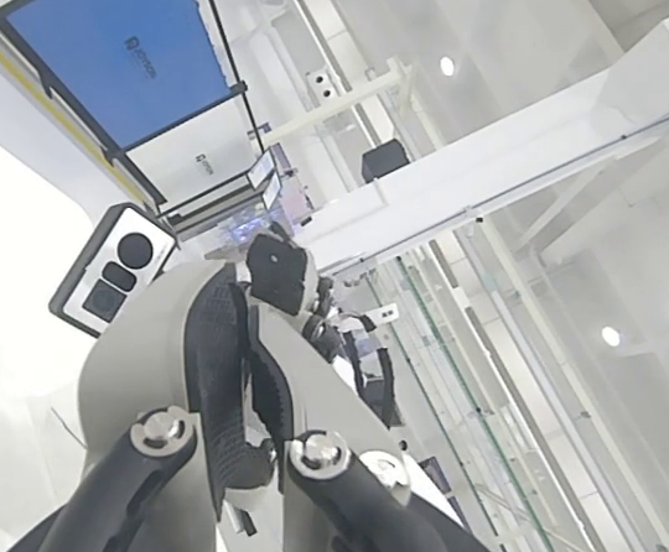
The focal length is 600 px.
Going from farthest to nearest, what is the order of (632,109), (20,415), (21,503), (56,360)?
(632,109) > (56,360) > (20,415) > (21,503)

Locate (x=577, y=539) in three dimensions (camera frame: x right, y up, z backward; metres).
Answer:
(2.200, -2.443, -5.403)

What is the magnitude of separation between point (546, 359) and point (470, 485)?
1.41 meters

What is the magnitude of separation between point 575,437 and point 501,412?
63.1cm

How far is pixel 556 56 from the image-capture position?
4.48m

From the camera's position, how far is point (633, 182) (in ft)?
14.42

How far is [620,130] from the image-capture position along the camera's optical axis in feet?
12.68

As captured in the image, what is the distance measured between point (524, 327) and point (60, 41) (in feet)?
14.74

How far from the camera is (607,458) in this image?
510.4 cm

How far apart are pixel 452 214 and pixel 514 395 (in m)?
2.40

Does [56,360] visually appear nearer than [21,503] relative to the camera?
No

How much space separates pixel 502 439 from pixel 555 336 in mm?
1102

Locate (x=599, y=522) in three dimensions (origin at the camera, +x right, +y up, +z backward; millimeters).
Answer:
(2376, -2280, -5407)

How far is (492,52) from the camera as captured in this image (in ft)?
16.03

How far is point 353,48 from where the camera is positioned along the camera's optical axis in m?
5.88

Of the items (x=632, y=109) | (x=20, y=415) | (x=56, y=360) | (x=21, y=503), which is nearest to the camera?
(x=21, y=503)

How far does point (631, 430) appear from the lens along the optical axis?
199.73 inches

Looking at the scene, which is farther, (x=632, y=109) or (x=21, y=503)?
(x=632, y=109)

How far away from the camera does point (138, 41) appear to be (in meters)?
2.74

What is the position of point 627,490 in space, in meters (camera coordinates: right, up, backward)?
(2.423, -1.827, -5.030)

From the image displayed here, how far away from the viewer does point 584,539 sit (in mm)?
5383

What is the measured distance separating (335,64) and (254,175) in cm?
256.8
